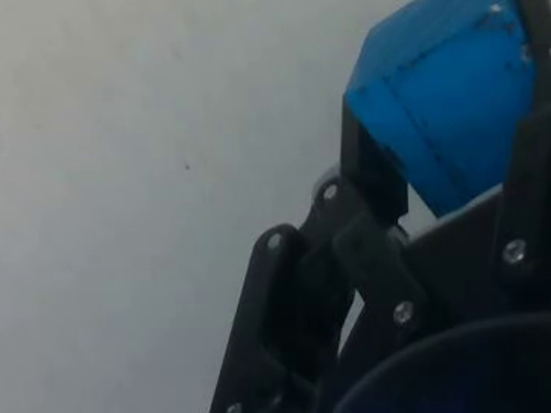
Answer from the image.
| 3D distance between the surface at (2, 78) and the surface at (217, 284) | 17.1 cm |
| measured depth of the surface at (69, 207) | 55.9 cm |
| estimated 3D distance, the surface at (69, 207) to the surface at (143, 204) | 4.6 cm |
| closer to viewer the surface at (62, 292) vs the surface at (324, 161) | the surface at (324, 161) |
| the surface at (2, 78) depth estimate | 52.0 cm |
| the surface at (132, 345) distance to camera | 60.8 cm |
